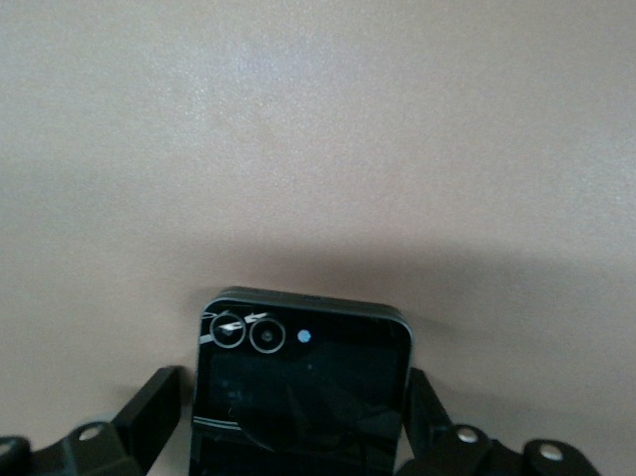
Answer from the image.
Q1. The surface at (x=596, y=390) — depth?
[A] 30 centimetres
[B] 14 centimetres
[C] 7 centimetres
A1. B

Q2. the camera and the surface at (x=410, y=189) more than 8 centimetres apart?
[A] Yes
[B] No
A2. A

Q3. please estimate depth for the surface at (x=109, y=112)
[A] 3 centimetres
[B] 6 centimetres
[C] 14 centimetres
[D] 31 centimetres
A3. C

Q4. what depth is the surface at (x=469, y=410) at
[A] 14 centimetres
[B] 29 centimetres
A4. A

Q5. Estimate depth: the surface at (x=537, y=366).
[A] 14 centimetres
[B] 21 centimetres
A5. A

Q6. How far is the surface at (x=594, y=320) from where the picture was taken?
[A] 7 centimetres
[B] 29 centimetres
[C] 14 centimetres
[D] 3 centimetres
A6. C

